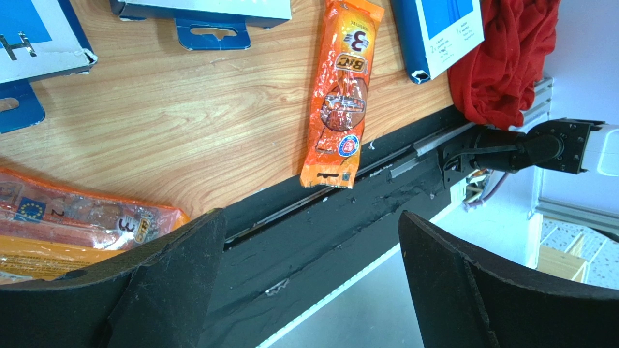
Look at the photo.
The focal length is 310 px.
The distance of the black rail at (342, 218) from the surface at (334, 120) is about 12 cm.
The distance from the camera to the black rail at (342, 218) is 36 cm.
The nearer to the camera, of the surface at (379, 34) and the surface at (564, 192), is the surface at (379, 34).
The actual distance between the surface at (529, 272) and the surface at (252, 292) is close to 27 cm.
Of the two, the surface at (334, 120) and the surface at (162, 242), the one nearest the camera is the surface at (162, 242).
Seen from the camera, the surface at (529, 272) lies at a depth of 8 cm.
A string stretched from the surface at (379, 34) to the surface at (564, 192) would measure 65 cm.
